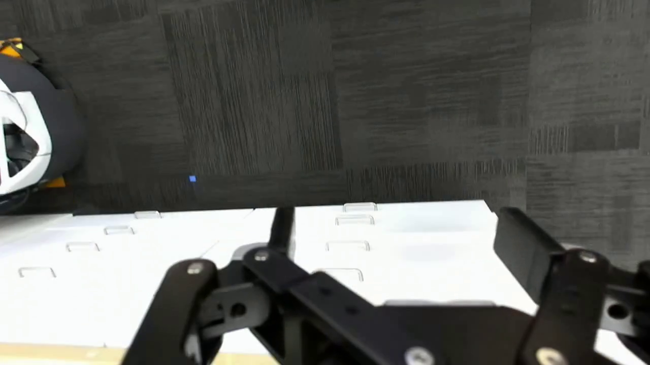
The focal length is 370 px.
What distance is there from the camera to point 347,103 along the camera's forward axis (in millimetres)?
1124

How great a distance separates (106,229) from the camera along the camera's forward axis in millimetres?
1113

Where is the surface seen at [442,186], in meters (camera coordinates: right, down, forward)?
(0.349, 0.007, 1.138)

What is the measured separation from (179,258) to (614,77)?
3.982 ft

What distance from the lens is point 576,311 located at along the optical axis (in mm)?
85

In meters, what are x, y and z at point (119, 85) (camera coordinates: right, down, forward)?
(-0.695, -0.330, 1.246)

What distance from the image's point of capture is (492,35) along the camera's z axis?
3.307 ft

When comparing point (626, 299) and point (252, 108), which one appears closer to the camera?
point (626, 299)

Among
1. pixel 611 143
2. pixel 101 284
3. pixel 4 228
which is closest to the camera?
pixel 101 284

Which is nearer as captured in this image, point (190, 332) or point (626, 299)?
point (190, 332)

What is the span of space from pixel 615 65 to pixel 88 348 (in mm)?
1349

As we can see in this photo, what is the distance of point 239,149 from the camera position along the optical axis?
1226 millimetres

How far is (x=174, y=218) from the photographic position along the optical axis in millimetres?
1182

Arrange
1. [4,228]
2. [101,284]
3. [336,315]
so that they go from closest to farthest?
[336,315]
[101,284]
[4,228]

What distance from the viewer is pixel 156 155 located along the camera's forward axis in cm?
128.8

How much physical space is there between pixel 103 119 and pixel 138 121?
0.13 metres

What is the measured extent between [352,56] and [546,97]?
0.55 metres

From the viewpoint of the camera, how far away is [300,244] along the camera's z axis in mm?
888

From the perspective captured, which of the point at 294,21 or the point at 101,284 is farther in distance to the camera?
the point at 294,21

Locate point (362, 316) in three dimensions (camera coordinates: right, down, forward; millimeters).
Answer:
(8, 30, 83)

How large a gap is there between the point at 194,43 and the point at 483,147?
3.065 feet

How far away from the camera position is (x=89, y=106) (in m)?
1.29

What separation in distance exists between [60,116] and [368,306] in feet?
4.82
